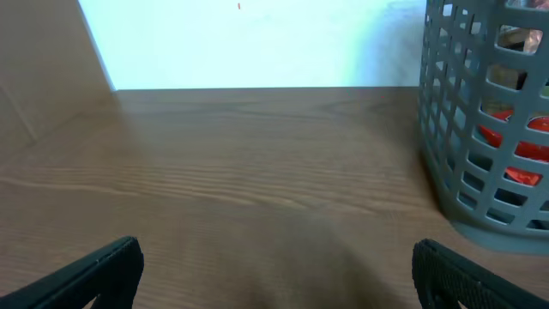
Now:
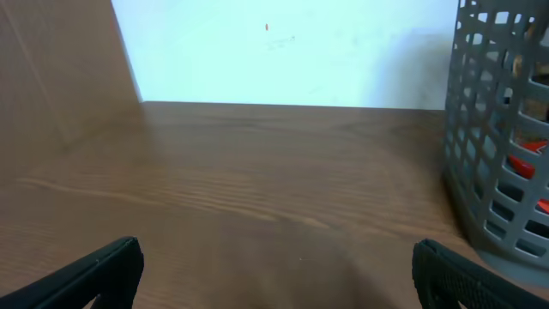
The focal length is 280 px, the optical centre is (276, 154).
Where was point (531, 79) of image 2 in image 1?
[497, 44]
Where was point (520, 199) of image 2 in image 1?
[489, 168]
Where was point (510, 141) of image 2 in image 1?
[479, 110]
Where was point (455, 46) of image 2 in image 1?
[428, 18]
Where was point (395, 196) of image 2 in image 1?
[373, 173]
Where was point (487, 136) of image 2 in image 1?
[458, 108]
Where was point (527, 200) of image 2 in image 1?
[496, 169]
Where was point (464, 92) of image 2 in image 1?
[436, 65]
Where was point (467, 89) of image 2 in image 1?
[439, 62]
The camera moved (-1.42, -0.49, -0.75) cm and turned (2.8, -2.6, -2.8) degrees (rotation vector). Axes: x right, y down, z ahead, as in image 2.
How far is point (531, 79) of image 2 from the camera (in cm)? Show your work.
In image 1: (497, 44)
Lens distortion: small
With the camera's turn undone = (497, 44) rotated by (-2.8, 2.6, 2.8) degrees = (519, 67)
Shift in x = 519 − 531 = -12 px
Pixels from centre = 519 − 276 = 243 px
Depth = (focal length × move right − pixels from centre × move ahead) ÷ shift = (280 × (-1.42) − 243 × (-0.75)) ÷ (-12) = (-397.6 − (-182.25)) ÷ (-12) = -215.35 ÷ (-12) = 17.9 cm
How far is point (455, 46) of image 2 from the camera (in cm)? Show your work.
In image 1: (428, 18)
Lens distortion: small
With the camera's turn undone = (428, 18) rotated by (-2.8, 2.6, 2.8) degrees = (448, 39)
Shift in x = 448 − 455 = -7 px, too small to triangulate
Estimated depth ≈ 31.5 cm
